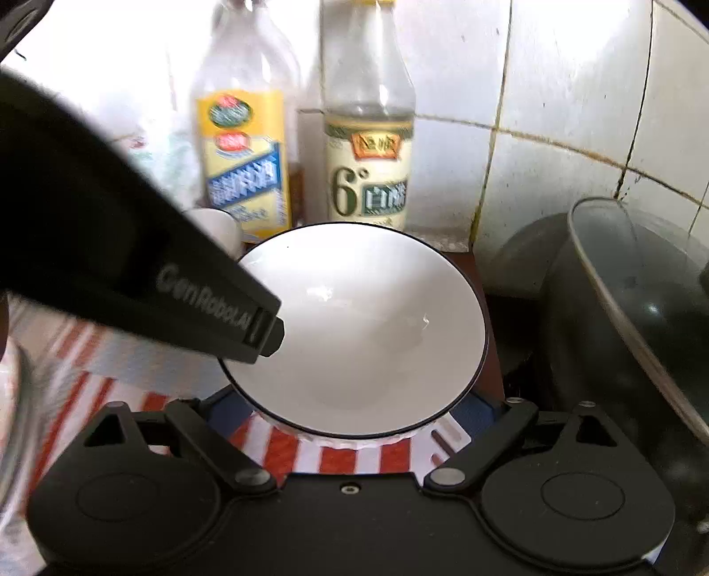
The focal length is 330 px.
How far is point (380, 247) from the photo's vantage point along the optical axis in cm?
15.9

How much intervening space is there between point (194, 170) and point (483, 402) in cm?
31.1

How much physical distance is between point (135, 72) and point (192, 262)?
34.4cm

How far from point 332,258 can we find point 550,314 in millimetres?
158

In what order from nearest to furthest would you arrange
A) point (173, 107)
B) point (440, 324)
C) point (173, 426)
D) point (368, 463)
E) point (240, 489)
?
point (240, 489)
point (173, 426)
point (440, 324)
point (368, 463)
point (173, 107)

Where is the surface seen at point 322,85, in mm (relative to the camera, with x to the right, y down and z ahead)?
(-22, -188, 233)

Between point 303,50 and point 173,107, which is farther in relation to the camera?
point 173,107

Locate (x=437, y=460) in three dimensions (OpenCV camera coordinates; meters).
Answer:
(0.050, 0.085, 0.167)

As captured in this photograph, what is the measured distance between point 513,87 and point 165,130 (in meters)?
0.337

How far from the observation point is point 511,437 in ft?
0.225

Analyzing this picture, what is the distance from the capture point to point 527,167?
0.851 ft

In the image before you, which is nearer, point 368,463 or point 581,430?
point 581,430

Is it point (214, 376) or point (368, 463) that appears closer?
point (368, 463)

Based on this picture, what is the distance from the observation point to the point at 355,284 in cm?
16.2

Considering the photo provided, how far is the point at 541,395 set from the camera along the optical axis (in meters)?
0.195

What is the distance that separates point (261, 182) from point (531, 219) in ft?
0.860

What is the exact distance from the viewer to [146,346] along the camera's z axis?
0.747ft

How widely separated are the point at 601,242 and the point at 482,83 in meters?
0.164

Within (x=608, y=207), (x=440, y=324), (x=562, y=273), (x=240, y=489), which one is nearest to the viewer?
(x=240, y=489)

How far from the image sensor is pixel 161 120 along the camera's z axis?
0.264 metres

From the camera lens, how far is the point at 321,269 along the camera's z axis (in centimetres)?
16.1

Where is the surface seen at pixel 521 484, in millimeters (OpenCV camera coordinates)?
(33, 34, 50)

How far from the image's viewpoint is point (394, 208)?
9.33 inches
